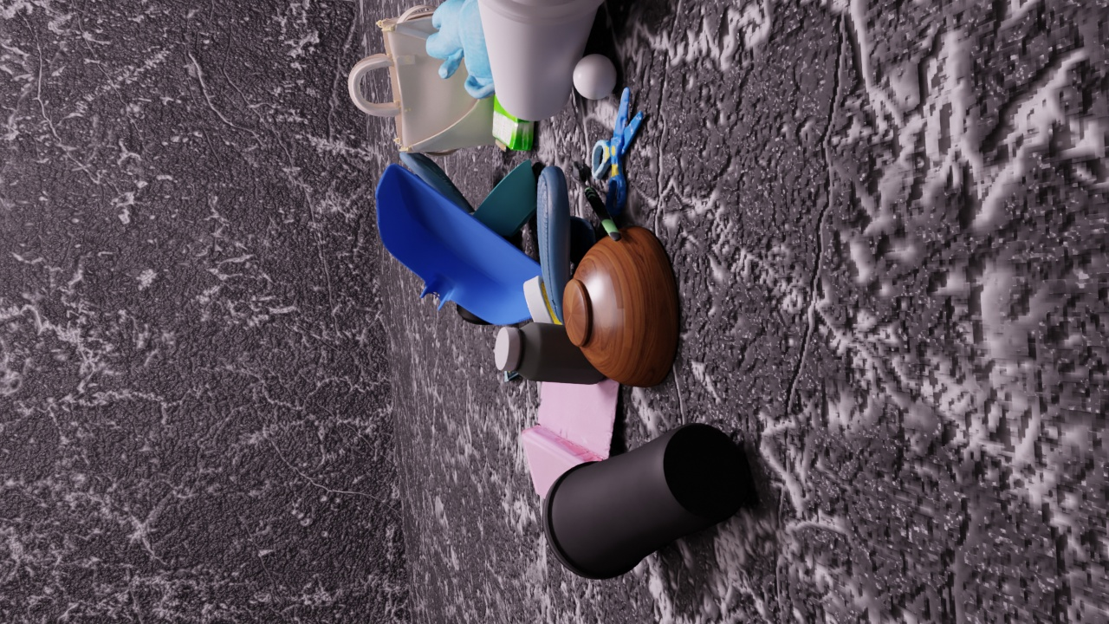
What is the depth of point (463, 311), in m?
1.08
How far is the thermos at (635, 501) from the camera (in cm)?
65.6
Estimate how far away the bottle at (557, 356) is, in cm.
80.5
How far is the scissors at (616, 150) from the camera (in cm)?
73.9
